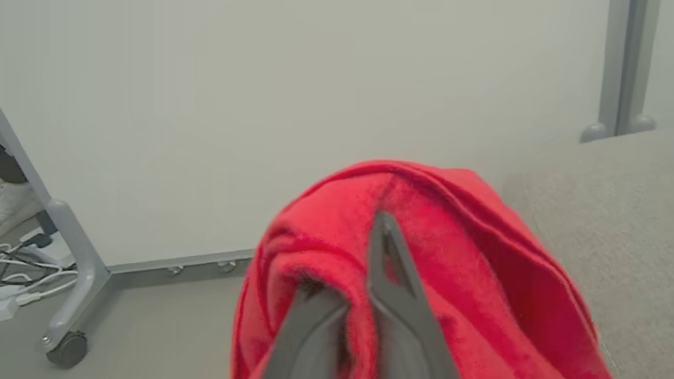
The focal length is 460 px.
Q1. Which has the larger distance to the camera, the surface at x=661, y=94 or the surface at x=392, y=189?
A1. the surface at x=661, y=94

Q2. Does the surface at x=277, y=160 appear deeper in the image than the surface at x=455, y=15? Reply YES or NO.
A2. YES

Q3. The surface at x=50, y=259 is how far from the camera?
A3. 114.5 cm

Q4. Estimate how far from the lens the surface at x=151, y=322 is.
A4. 89.9 cm

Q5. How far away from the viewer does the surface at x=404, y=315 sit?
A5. 7.2 cm

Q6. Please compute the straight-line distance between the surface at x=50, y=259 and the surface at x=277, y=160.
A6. 73.5 cm

